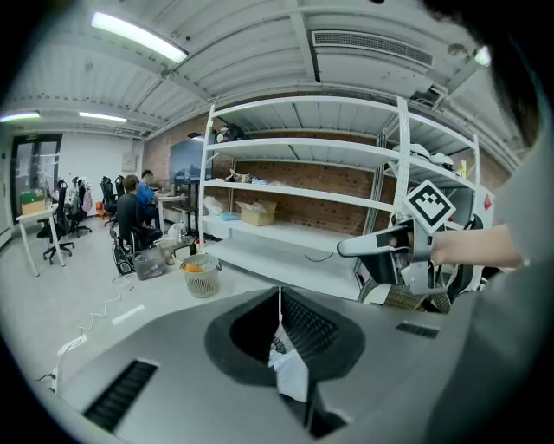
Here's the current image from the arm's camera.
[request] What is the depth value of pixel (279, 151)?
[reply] 4.3 ft
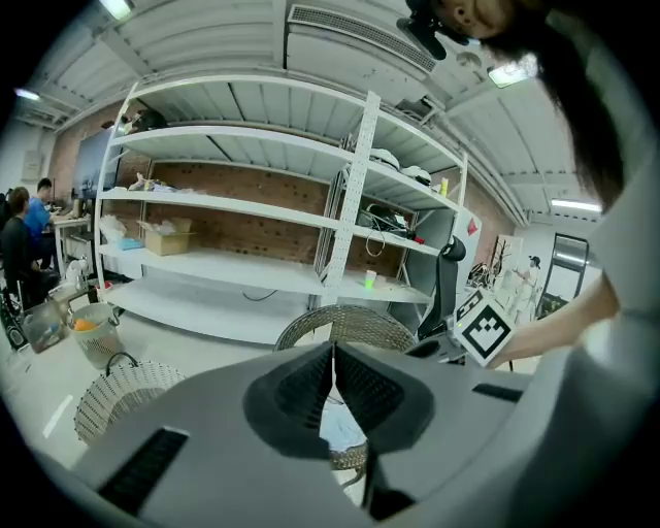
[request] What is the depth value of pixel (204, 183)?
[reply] 3.7 ft
